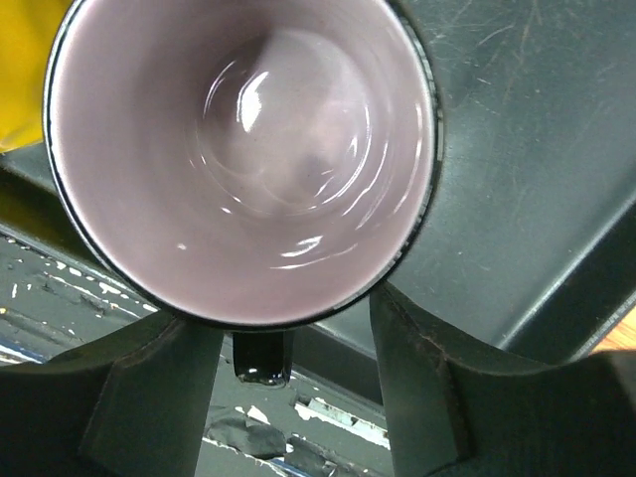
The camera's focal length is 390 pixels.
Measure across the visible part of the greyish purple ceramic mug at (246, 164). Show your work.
True size ≈ 7.8 cm
Edges: (52, 164), (432, 164)
Size in pixels = 432 − 52 = 380 px
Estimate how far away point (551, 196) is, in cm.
17.0
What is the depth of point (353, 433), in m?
0.222
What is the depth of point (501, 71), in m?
0.154
